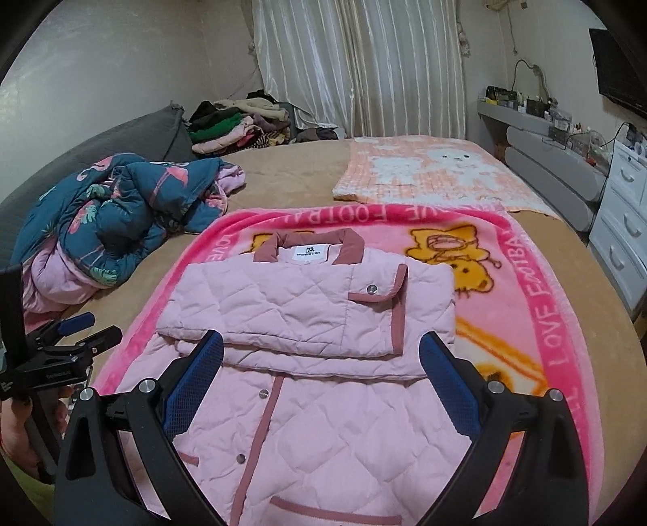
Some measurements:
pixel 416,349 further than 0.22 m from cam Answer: Yes.
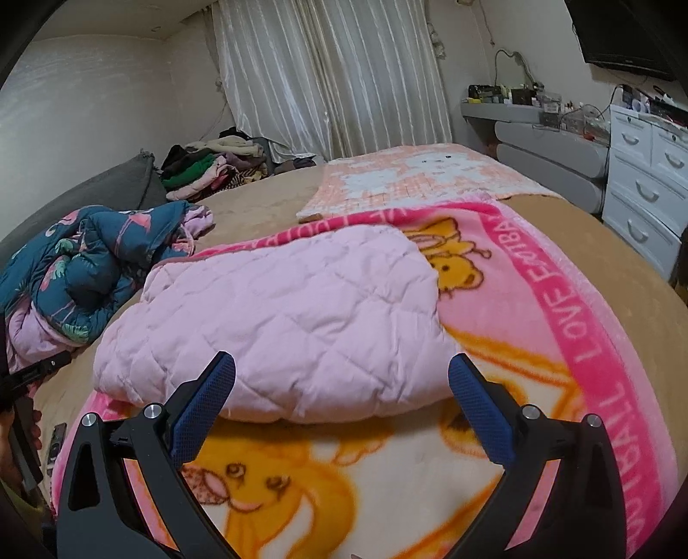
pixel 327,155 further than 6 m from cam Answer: No.
